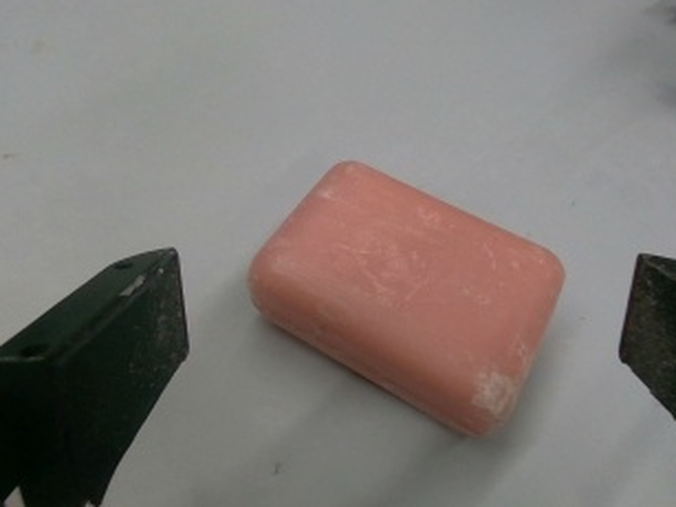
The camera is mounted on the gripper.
Input: How wide should I open the fingers to get around the pink soap bar at (415, 292)?
A) 11.5 cm
B) 7.3 cm
Output: B
Input: Depth estimate for the pink soap bar at (415, 292), please.
A) 20.3 cm
B) 12.2 cm
Output: B
